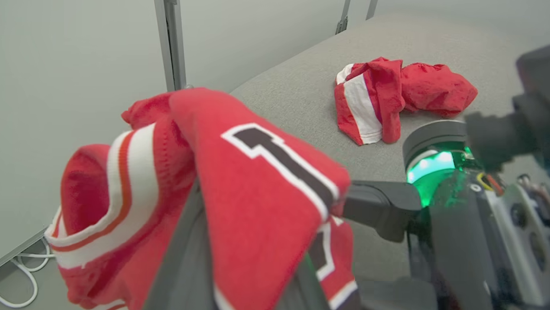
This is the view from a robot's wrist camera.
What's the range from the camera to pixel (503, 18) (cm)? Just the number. 106.3
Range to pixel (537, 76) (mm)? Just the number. 71
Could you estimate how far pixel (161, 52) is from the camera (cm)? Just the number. 65.8
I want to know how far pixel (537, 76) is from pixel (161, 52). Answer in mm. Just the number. 715
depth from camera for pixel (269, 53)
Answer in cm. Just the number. 107.0
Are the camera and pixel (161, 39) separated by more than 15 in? Yes.
